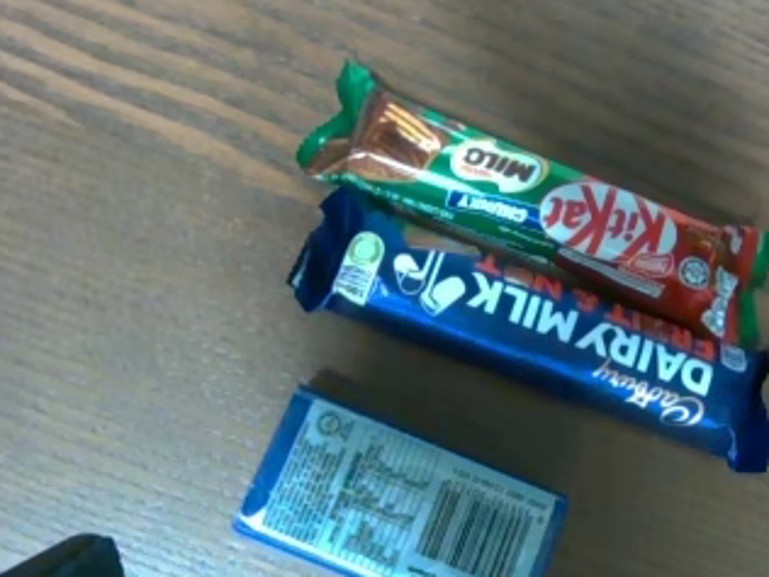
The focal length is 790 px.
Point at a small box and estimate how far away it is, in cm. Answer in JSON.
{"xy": [368, 500], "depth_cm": 19.7}
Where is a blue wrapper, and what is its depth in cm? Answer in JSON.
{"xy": [461, 300], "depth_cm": 21.8}
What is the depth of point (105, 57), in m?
0.235
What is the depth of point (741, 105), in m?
0.266
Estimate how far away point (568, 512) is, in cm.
22.7
